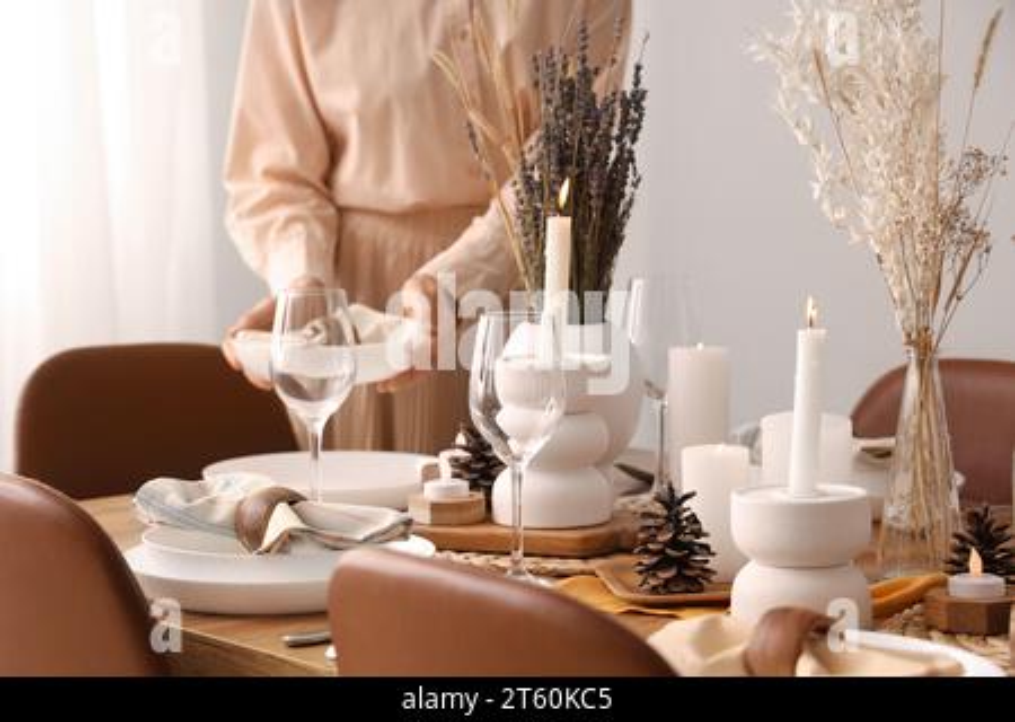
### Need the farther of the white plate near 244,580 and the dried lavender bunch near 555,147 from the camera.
The dried lavender bunch lies farther out.

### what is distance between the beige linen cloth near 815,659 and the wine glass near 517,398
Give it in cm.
They're about 40.9 centimeters apart.

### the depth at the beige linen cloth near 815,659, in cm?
About 196.8 centimeters from the camera.

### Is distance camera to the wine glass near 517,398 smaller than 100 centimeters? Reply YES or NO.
NO

